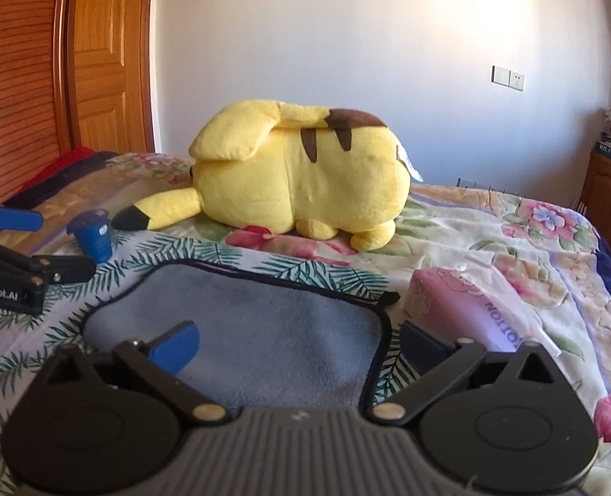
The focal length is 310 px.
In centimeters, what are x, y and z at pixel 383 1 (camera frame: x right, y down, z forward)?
(35.5, -111.5, 101.4)

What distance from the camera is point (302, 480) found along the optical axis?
39 mm

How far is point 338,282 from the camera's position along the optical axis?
377mm

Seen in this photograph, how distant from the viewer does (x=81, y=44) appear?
2.944ft

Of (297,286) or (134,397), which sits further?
(297,286)

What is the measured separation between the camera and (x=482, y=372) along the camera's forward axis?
7.6 centimetres

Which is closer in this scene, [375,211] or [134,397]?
[134,397]

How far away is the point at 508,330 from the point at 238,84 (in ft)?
5.205

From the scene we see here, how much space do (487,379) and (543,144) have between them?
1602 millimetres

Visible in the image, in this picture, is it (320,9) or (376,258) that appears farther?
(320,9)

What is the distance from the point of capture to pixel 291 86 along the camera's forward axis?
134.7 cm

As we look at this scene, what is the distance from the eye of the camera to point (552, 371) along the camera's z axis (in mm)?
60

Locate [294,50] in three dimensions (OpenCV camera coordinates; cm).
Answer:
(-5.2, -94.9, 124.8)

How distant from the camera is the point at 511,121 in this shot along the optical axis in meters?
1.107

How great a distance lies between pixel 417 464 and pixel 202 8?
1.849m

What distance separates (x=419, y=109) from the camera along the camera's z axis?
1241 millimetres

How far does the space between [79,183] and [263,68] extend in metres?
1.098

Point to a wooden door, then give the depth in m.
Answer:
[105, 63], 1.099 m
